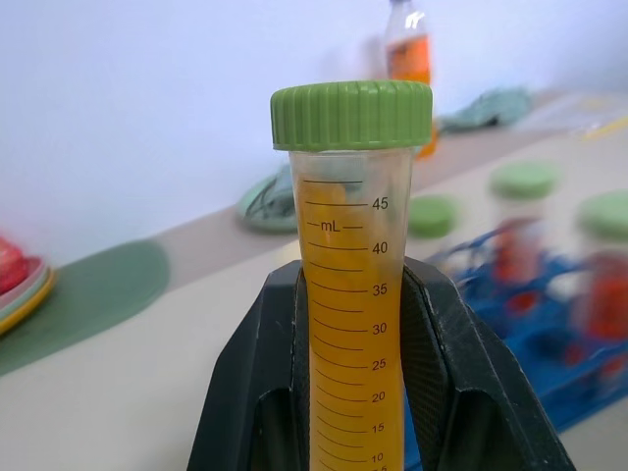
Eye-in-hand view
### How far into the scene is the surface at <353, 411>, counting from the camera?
9.8 cm

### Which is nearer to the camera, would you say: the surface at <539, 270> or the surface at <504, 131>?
the surface at <539, 270>

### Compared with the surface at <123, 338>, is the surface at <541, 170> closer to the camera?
yes

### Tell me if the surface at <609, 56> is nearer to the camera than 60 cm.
no

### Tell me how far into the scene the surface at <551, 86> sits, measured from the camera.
83.0 cm

